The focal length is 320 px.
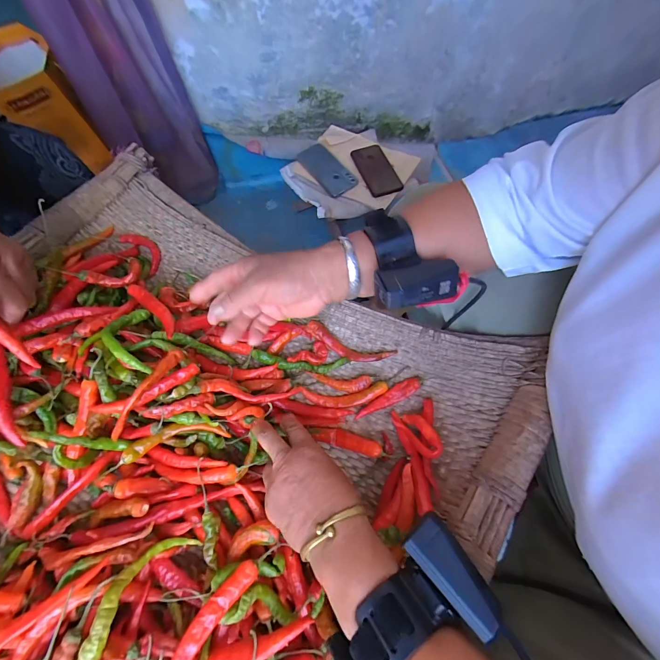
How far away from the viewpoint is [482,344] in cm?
36.0

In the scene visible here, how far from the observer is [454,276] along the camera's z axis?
0.263 m

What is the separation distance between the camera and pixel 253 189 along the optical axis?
91.5cm

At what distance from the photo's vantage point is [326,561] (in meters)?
0.235

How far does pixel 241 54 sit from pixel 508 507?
35.85 inches

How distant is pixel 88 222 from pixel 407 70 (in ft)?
2.745

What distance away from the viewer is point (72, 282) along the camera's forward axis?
0.370m

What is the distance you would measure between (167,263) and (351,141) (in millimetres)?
593

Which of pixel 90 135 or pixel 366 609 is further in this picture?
pixel 90 135

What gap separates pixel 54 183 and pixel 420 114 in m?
0.926

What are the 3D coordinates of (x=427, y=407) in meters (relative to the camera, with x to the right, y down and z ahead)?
(0.106, 0.084, 0.349)

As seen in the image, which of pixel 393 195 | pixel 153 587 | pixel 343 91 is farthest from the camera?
pixel 343 91

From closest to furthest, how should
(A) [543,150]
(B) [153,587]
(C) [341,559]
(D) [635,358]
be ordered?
(D) [635,358] → (C) [341,559] → (A) [543,150] → (B) [153,587]

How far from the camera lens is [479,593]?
0.214 metres

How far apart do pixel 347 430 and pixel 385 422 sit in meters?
0.044

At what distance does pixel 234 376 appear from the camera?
14.62 inches

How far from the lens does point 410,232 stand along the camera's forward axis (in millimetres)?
278

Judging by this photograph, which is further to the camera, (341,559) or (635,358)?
(341,559)

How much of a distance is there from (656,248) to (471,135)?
104.8 cm

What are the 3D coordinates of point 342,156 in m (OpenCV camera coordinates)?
(0.030, -0.430, 0.777)

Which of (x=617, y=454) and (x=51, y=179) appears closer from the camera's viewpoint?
(x=617, y=454)

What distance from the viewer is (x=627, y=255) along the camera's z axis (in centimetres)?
21.9

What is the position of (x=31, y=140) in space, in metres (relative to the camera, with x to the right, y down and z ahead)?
(-0.367, -0.233, 0.381)
